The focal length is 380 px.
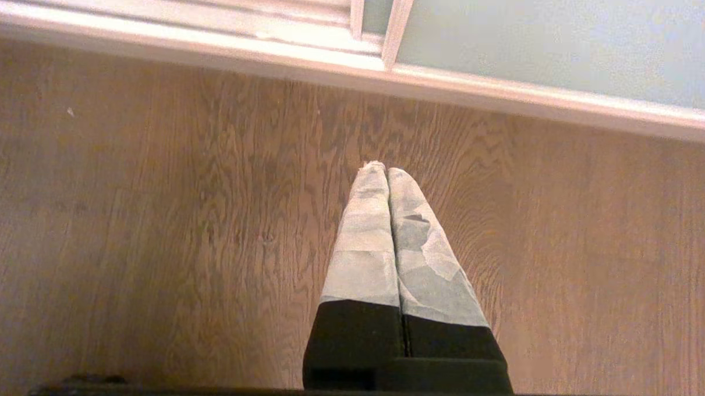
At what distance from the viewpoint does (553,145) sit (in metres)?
0.632

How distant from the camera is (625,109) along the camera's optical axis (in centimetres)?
56.0

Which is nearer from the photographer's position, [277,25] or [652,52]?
[652,52]

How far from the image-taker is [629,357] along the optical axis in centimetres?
60.9

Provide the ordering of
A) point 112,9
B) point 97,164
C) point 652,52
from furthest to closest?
point 97,164, point 112,9, point 652,52

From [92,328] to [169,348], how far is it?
0.121m

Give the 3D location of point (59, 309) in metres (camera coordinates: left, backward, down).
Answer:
(0.450, -0.565, 0.172)

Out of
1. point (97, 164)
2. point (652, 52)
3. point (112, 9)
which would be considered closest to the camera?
point (652, 52)

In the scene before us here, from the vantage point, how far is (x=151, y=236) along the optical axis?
58.3 centimetres

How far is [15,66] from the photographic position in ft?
1.953

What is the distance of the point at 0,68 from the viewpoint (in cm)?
59.4

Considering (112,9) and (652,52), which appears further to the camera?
(112,9)

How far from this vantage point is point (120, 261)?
0.577 m

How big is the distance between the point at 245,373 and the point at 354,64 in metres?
0.497

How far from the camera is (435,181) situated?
614 mm

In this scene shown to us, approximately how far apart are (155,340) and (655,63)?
2.562ft

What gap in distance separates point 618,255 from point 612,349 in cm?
15.3

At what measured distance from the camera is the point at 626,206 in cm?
63.1

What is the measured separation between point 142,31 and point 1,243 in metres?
0.395

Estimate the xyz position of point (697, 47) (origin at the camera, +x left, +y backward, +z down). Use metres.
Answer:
(-0.383, -0.415, -0.167)

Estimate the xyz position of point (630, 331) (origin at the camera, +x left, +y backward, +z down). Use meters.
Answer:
(-0.456, -0.613, 0.219)

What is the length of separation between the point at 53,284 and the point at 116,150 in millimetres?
227

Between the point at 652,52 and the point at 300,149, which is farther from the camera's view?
the point at 300,149
